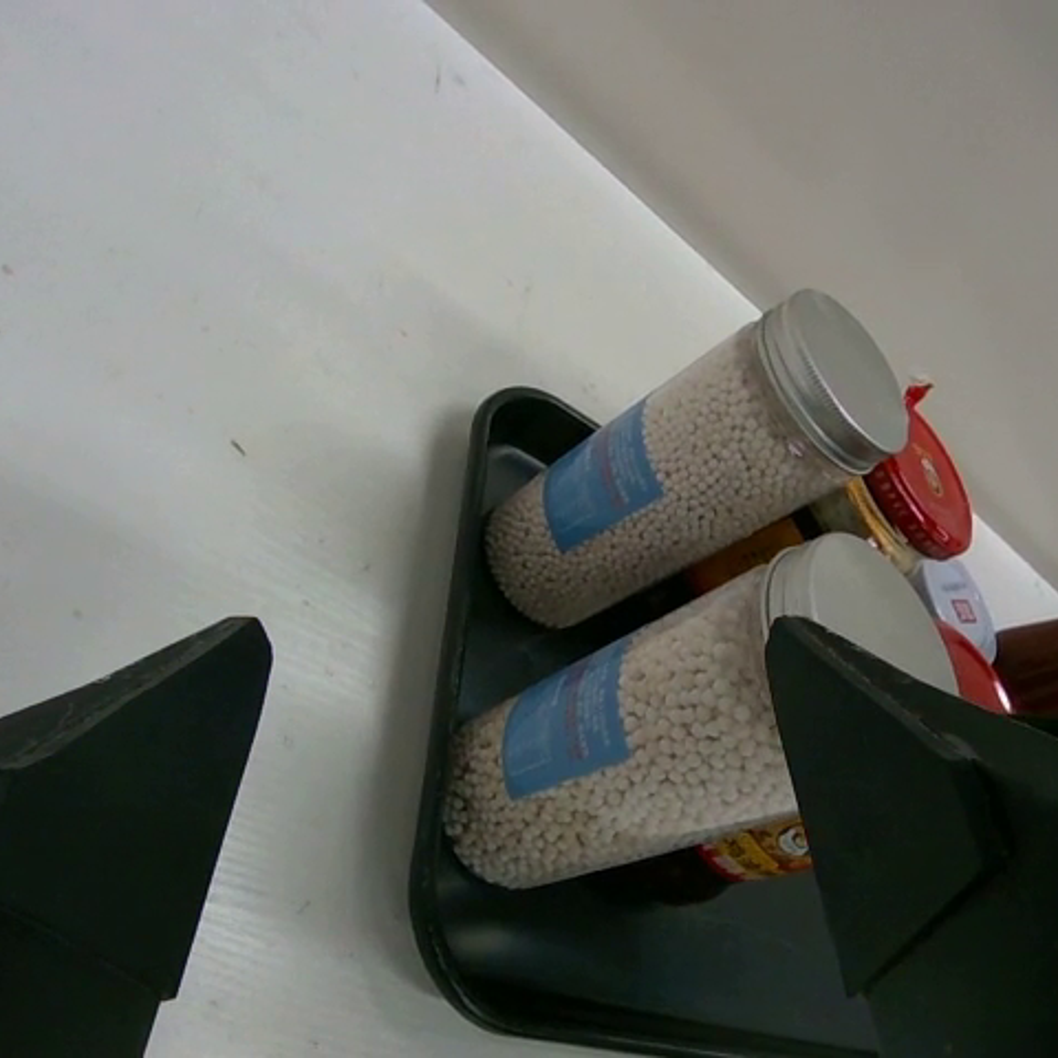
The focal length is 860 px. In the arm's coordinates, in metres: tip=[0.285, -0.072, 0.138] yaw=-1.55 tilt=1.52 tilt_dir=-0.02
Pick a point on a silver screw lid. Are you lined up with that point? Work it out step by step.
Silver screw lid: pixel (829, 373)
Spot straight below the gripper: (205, 816)
Error right in the picture ≈ 0.089 m
Error up in the picture ≈ 0.105 m
Picture right, in the arm's axes = (cos(yaw), sin(yaw)) = (cos(-1.55), sin(-1.55)) = (0.021, -1.000)
Picture up, in the arm's axes = (-sin(yaw), cos(yaw)) = (1.000, 0.021)
Move = error right × picture right + error up × picture up = 0.089 × (0.021, -1.000) + 0.105 × (1.000, 0.021) = (0.107, -0.087) m
Target = tip + move = (0.285, -0.072) + (0.107, -0.087) = (0.392, -0.159) m
Distance to move = √(0.107² + (-0.087)²) = 0.138 m
Lined up (within 0.02 m)? 0.138 ≥ 0.02, so no
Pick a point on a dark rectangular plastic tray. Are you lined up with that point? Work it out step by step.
Dark rectangular plastic tray: pixel (730, 975)
Spot straight below the gripper: (205, 816)
Error right in the picture ≈ 0.212 m
Error up in the picture ≈ -0.017 m
Picture right, in the arm's axes = (cos(yaw), sin(yaw)) = (cos(-1.55), sin(-1.55)) = (0.021, -1.000)
Picture up, in the arm's axes = (-sin(yaw), cos(yaw)) = (1.000, 0.021)
Move = error right × picture right + error up × picture up = 0.212 × (0.021, -1.000) + (-0.017) × (1.000, 0.021) = (-0.013, -0.212) m
Target = tip + move = (0.285, -0.072) + (-0.013, -0.212) = (0.272, -0.284) m
Distance to move = √((-0.013)² + (-0.212)²) = 0.212 m
Lined up (within 0.02 m)? 0.212 ≥ 0.02, so no
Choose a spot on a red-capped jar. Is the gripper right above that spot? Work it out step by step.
Red-capped jar: pixel (907, 505)
Spot straight below the gripper: (205, 816)
Error right in the picture ≈ 0.158 m
Error up in the picture ≈ 0.103 m
Picture right, in the arm's axes = (cos(yaw), sin(yaw)) = (cos(-1.55), sin(-1.55)) = (0.021, -1.000)
Picture up, in the arm's axes = (-sin(yaw), cos(yaw)) = (1.000, 0.021)
Move = error right × picture right + error up × picture up = 0.158 × (0.021, -1.000) + 0.103 × (1.000, 0.021) = (0.106, -0.156) m
Target = tip + move = (0.285, -0.072) + (0.106, -0.156) = (0.391, -0.228) m
Distance to move = √(0.106² + (-0.156)²) = 0.189 m
Lined up (within 0.02 m)? 0.189 ≥ 0.02, so no
